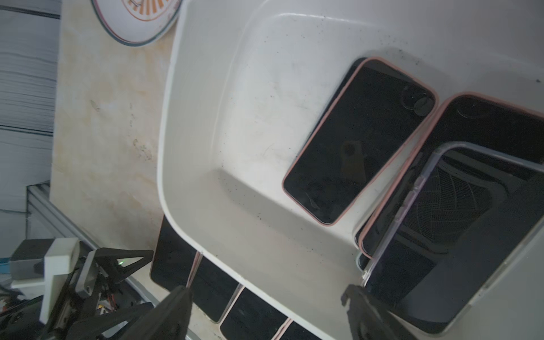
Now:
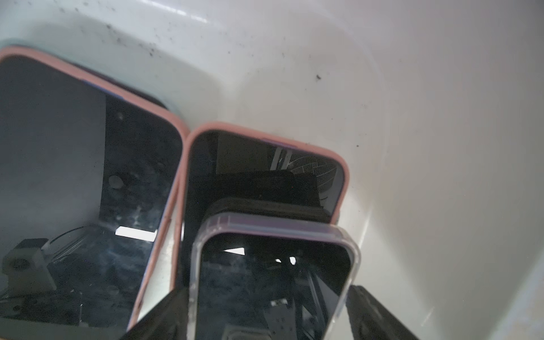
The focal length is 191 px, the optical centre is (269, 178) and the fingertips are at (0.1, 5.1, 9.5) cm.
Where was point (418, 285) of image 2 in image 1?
out of view
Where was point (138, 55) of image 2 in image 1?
[410, 64]
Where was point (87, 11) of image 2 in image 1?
[393, 44]
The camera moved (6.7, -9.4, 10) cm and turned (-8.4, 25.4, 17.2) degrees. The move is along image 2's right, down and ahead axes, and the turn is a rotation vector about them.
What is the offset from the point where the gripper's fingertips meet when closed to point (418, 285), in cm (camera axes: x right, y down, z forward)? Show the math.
Same point in image 1: out of view, so can't triangulate
Estimated depth ≈ 18.2 cm
Right of the camera ≈ 14.3 cm
Down from the camera ≈ 9.5 cm
Offset = (right, down, depth) − fingertips = (14.3, 9.5, 18.2) − (0.1, 5.1, 9.5) = (14.2, 4.4, 8.7) cm
Between the fingers? no
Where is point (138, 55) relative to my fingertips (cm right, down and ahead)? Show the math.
Same point in image 1: (410, 64)
Lens distortion: small
Corrected for the turn = (410, 64) rotated by (8.4, -25.4, -17.2) degrees = (276, 22)
Shift in x = 276 − 138 = 138 px
Pixels from centre = 276 − 269 = 7 px
Depth = (focal length × move right − pixels from centre × move ahead) / shift = (191 × 6.7 − 7 × 10) / 138 = (1279.7 − 70) / 138 = 1209.7 / 138 = 8.8 cm
Right of the camera ≈ -6.0 cm
Down from the camera ≈ -5.3 cm
Offset = (right, down, depth) − fingertips = (-6.0, -5.3, 8.8) − (0.1, 5.1, 9.5) = (-6.1, -10.4, -0.7) cm
Between the fingers? no
